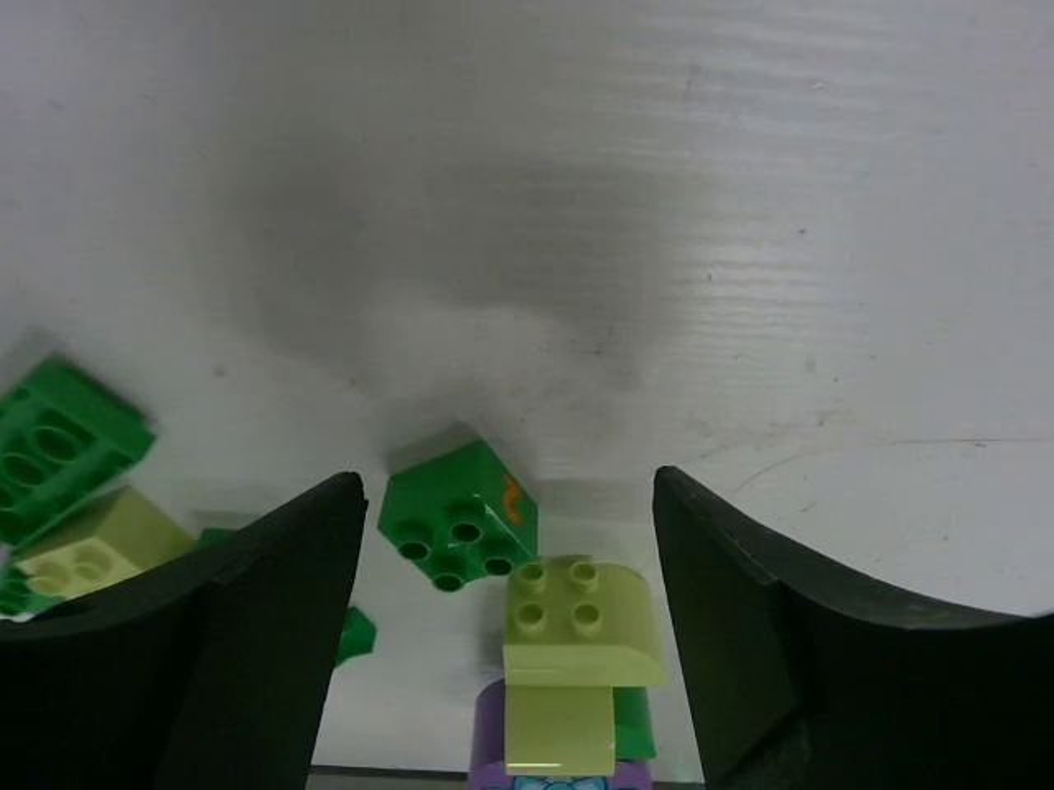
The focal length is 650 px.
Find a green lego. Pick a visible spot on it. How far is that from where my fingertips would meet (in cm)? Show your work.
Where the fingertips would meet: pixel (507, 483), depth ~ 14.9 cm
Green lego: pixel (458, 517), depth ~ 16.4 cm
Ahead = object depth - fingertip depth = 16.4 - 14.9 = 1.5 cm
Right of the fingertips ~ -1.3 cm
Down from the fingertips ~ 1.0 cm
Total distance = sqrt(ahead**2 + right**2 + down**2) = sqrt(1.5**2 + (-1.3)**2 + 1.0**2) = 2.2 cm
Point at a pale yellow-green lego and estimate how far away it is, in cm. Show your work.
Position in the image: (580, 616)
Edge pixels: (506, 622), (654, 622)
Size in pixels = 654 - 506 = 148 px
True size ~ 4.5 cm
Depth = focal length * true size / size in pixels = 650 * 4.5 / 148 = 19.8 cm
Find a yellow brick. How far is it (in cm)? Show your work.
Position in the image: (557, 728)
Edge pixels: (506, 729), (613, 729)
Size in pixels = 613 - 506 = 107 px
True size ~ 3.1 cm
Depth = focal length * true size / size in pixels = 650 * 3.1 / 107 = 18.8 cm
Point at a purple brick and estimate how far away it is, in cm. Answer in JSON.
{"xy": [491, 733], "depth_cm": 22.7}
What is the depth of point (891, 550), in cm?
20.9
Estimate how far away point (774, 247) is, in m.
0.140
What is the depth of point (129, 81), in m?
0.119
